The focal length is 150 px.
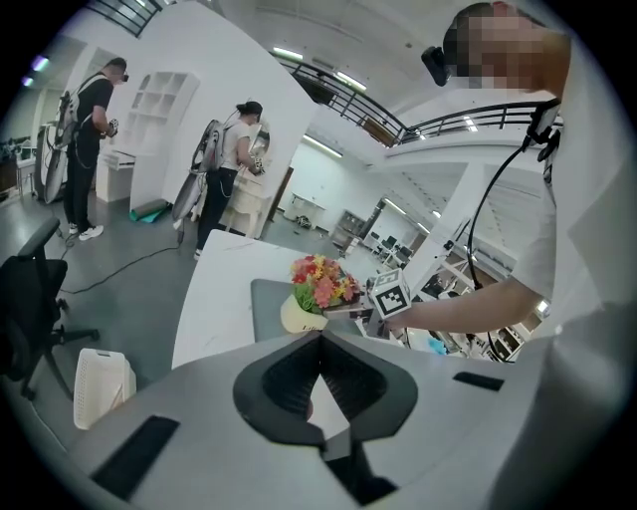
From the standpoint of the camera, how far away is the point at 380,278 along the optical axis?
329mm

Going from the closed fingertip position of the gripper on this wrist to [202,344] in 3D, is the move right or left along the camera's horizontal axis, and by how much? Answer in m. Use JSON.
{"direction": "left", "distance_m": 0.229}

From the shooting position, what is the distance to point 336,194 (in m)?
4.423

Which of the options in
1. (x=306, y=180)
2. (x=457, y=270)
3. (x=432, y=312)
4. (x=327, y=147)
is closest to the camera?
(x=432, y=312)

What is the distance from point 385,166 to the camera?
2941 millimetres

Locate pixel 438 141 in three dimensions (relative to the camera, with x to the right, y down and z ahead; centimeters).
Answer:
(178.8, -171.8, 154.4)

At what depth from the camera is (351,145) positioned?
2.885 metres

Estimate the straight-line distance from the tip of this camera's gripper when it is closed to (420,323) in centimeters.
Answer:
31.6

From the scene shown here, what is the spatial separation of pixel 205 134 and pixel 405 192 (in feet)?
15.430

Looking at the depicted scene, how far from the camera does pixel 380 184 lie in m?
4.373

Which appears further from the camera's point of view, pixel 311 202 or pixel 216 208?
pixel 311 202

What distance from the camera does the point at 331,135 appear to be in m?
2.793

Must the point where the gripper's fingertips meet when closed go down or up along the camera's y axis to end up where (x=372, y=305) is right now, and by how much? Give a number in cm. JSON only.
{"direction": "down", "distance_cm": 4.8}

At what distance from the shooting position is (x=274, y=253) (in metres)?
0.638

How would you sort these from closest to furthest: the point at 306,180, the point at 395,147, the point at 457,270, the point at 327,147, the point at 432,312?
the point at 432,312 < the point at 457,270 < the point at 395,147 < the point at 327,147 < the point at 306,180

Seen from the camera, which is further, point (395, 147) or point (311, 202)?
point (311, 202)

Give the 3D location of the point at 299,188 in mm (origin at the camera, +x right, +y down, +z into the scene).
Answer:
(-571, -2055, 4252)

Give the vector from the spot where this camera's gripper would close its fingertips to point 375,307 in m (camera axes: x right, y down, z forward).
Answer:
(0.112, 0.051, 0.183)

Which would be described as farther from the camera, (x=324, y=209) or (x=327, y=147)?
(x=324, y=209)

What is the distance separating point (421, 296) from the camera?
1.481 meters

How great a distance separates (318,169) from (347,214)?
5.462ft

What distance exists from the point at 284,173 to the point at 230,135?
3.055 feet

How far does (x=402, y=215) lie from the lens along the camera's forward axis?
15.836 ft

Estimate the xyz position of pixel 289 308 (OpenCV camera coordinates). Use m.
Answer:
(-0.069, 0.121, 0.343)

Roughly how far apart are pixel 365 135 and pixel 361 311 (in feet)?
12.760

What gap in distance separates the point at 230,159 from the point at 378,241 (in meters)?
5.091

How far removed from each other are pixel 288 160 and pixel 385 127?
2947 mm
